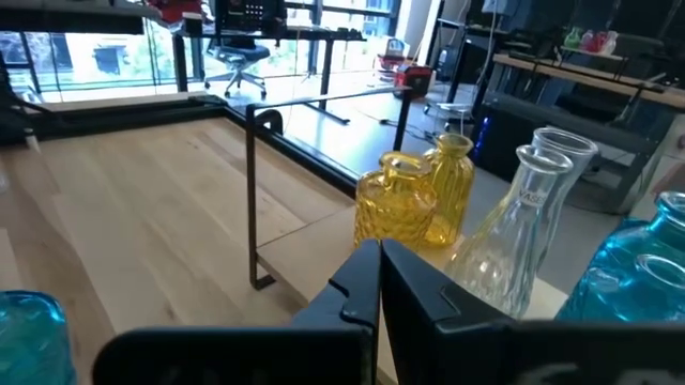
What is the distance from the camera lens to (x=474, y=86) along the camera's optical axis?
3.86 metres

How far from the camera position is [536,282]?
342 mm

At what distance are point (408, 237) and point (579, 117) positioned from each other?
3.18 metres

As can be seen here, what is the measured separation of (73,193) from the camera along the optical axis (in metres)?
0.43

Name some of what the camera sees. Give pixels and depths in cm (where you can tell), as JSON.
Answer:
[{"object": "blue vase", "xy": [637, 266], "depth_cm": 20.8}, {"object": "clear tall-necked vase", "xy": [526, 231]}]

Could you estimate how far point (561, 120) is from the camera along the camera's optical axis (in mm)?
2706

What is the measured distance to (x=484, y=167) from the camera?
2.94 metres

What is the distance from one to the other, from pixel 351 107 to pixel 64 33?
3.21 metres

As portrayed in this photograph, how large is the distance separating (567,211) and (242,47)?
3.25m

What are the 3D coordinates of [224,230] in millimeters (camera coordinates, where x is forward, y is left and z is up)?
(409, 147, -44)

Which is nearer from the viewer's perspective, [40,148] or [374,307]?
[374,307]

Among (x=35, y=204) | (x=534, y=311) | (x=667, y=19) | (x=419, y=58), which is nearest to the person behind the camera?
(x=534, y=311)

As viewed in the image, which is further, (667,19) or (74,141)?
(667,19)

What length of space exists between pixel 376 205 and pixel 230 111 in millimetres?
537

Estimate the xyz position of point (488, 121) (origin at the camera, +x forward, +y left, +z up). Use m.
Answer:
(2.833, -1.136, 0.587)

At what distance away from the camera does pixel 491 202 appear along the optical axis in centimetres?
243.5

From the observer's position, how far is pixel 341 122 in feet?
11.23

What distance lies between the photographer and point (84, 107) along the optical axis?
64.1cm
